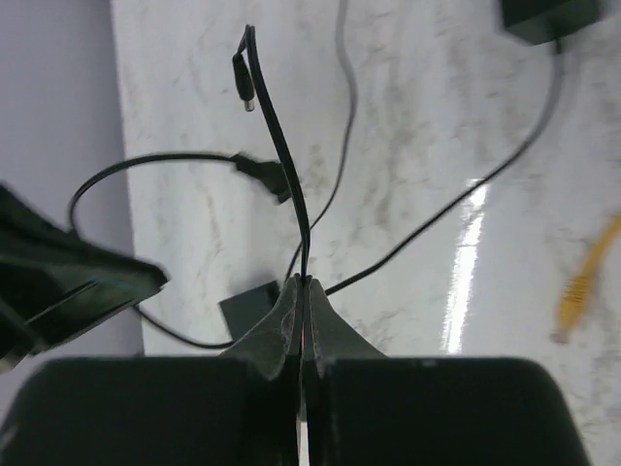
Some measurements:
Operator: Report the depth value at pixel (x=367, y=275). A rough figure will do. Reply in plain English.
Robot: The z-distance from the camera to pixel (x=367, y=275) is 35 cm.
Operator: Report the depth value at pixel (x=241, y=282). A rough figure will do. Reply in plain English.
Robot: The z-distance from the camera to pixel (x=241, y=282) is 49 cm.
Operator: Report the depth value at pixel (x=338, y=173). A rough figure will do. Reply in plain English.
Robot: The z-distance from the camera to pixel (x=338, y=173) is 35 cm.
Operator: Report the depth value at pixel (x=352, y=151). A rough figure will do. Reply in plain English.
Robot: The z-distance from the camera to pixel (x=352, y=151) is 34 cm.
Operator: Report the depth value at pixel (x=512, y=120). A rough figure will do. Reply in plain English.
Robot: The z-distance from the camera to pixel (x=512, y=120) is 25 cm.
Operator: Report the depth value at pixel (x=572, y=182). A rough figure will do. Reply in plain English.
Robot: The z-distance from the camera to pixel (x=572, y=182) is 23 cm.
